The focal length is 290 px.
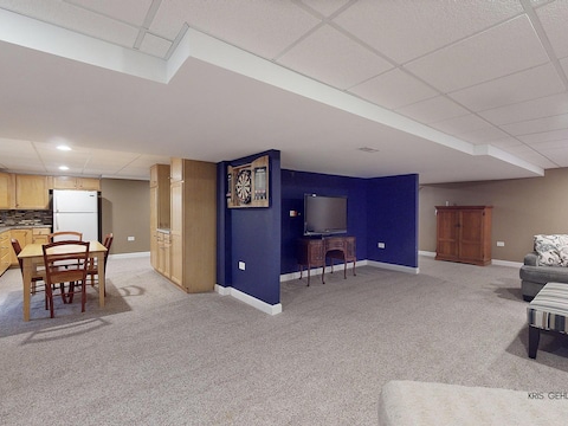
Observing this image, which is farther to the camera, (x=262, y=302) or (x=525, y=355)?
(x=262, y=302)

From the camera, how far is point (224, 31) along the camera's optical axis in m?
1.49

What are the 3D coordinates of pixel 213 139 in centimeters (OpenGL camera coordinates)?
(-74, 79, -316)

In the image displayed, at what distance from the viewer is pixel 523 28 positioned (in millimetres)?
1378

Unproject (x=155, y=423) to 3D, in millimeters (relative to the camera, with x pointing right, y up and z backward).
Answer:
(-770, -1274, -1817)

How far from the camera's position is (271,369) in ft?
7.69

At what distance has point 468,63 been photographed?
1711 millimetres

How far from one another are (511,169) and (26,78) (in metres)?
6.56

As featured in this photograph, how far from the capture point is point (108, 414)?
1.90 metres

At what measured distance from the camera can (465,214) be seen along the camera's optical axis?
657cm

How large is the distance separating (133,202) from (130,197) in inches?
6.3

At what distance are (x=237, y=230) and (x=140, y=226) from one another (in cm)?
464

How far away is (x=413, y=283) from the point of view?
16.3ft

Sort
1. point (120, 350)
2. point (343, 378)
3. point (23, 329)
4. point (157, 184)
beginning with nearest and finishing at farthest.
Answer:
point (343, 378), point (120, 350), point (23, 329), point (157, 184)

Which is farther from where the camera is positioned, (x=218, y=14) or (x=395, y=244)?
(x=395, y=244)

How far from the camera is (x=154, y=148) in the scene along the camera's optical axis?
12.0 feet

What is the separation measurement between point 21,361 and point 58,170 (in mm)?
5352

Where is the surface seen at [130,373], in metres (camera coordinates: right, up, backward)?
(-1.19, -1.26, -2.37)

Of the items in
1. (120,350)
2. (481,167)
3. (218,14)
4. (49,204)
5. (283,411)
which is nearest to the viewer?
(218,14)

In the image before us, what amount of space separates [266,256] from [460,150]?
2.81 m

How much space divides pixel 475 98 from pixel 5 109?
3651 millimetres

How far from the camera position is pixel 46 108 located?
231 centimetres

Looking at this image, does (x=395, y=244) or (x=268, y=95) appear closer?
(x=268, y=95)
